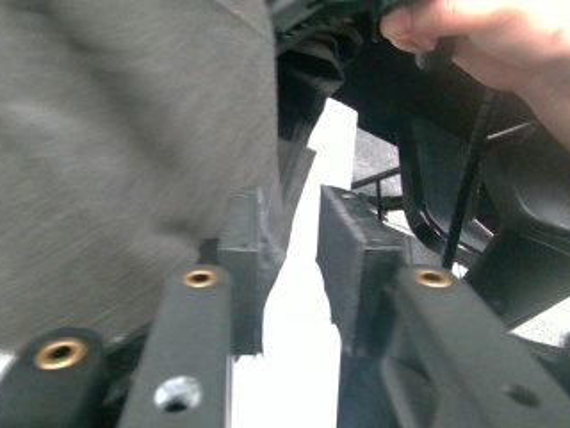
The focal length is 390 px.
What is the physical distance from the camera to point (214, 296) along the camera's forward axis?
0.065m

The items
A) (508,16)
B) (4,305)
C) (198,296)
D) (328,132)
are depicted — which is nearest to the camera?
(198,296)

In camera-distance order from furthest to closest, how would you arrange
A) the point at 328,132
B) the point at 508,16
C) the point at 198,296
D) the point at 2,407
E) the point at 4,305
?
the point at 328,132 > the point at 508,16 > the point at 4,305 > the point at 198,296 > the point at 2,407

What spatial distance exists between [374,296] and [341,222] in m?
0.020

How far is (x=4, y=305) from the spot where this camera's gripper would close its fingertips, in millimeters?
133

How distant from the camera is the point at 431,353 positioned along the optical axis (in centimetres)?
6.1

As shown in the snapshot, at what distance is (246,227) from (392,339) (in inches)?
1.50

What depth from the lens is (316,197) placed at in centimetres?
28.6

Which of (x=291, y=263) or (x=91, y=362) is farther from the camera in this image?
(x=291, y=263)

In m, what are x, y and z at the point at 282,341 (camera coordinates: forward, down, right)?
(0.213, 0.070, -0.002)

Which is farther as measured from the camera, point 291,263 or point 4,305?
point 291,263

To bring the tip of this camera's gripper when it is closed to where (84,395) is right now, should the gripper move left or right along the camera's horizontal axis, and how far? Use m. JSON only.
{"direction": "left", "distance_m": 0.025}

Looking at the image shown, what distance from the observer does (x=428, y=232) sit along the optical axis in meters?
0.767

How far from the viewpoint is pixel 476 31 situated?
23.0cm

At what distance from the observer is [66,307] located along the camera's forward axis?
0.163 metres

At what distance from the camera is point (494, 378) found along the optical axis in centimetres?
5.4

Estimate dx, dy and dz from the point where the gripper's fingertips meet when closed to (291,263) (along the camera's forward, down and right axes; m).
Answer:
(0.133, 0.029, 0.003)

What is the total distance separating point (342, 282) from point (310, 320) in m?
0.143

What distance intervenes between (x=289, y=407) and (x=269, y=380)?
0.016 meters

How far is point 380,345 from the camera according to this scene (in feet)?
0.266

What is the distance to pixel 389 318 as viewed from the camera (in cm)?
7.9

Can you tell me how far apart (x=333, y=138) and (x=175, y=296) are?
0.939ft

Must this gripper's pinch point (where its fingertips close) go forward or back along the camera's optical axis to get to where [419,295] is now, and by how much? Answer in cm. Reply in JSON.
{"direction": "back", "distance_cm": 4.0}

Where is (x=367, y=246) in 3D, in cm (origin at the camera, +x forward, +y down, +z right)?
(8.3, 0.7, 1.7)

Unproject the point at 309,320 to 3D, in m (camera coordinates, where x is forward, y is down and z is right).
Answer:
(0.227, 0.062, 0.013)

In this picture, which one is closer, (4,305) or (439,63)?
(4,305)

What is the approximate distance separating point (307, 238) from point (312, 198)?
35mm
